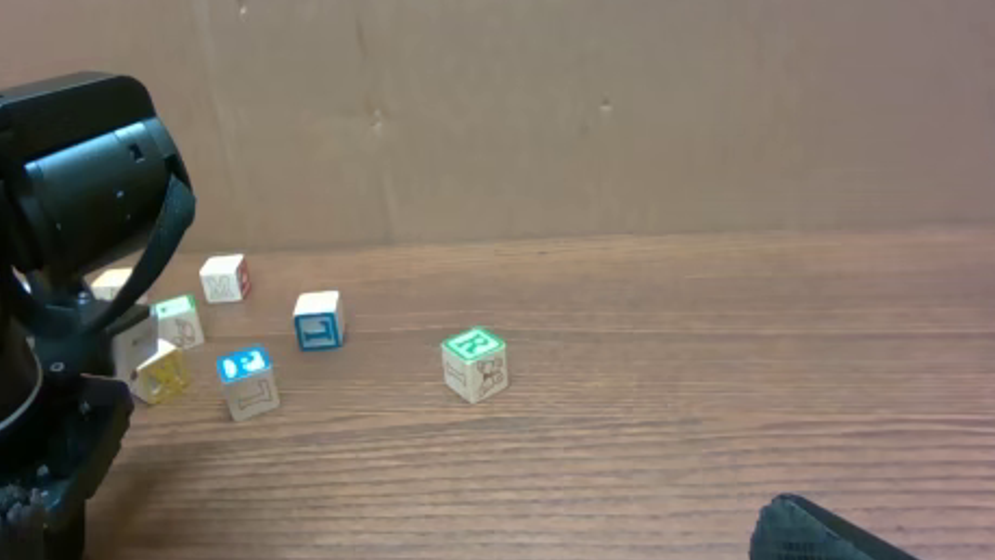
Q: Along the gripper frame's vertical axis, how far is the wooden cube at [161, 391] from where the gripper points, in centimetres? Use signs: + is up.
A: -19.4
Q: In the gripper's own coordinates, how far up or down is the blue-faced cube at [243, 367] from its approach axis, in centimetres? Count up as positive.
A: -16.3
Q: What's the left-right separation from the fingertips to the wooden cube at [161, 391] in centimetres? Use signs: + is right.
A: -17.2
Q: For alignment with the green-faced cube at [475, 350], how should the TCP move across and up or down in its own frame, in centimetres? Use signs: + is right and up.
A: [3.2, -14.5]
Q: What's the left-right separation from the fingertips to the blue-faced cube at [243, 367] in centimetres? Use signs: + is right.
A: -11.0
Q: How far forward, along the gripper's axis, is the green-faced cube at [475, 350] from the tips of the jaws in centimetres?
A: 28.9
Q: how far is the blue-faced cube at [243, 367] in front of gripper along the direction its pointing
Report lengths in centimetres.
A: 29.7
